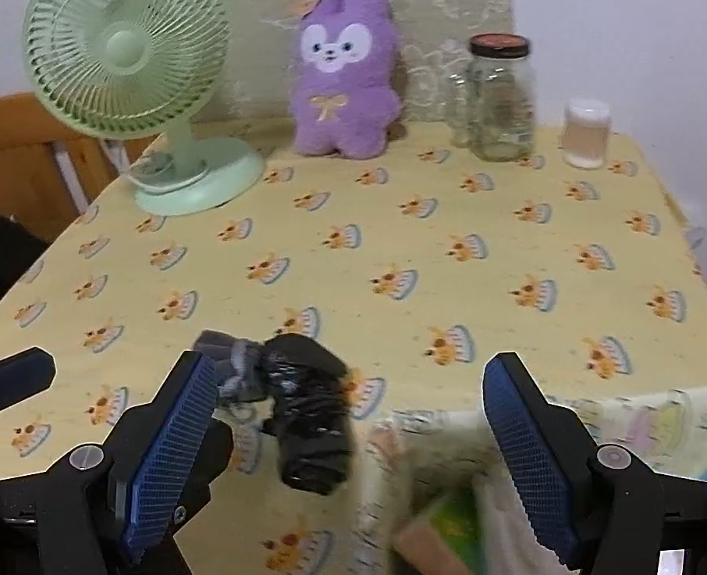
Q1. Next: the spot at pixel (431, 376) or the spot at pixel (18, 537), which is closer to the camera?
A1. The spot at pixel (18, 537)

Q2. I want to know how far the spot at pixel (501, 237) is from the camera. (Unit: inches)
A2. 16.7 in

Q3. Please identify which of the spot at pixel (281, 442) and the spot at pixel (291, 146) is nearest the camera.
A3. The spot at pixel (281, 442)

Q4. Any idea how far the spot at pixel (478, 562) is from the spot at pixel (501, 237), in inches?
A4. 12.5 in

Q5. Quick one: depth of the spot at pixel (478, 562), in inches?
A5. 6.4 in

